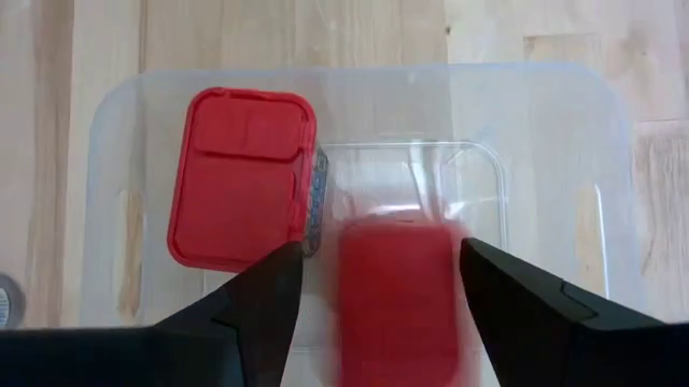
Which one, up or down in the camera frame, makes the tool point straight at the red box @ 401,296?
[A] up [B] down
B
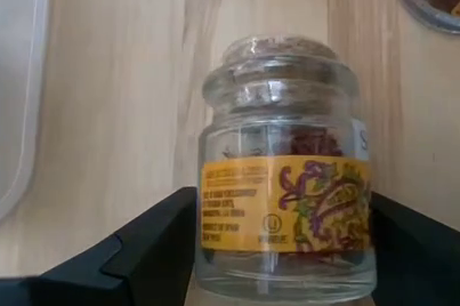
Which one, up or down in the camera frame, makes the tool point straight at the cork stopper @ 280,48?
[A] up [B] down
A
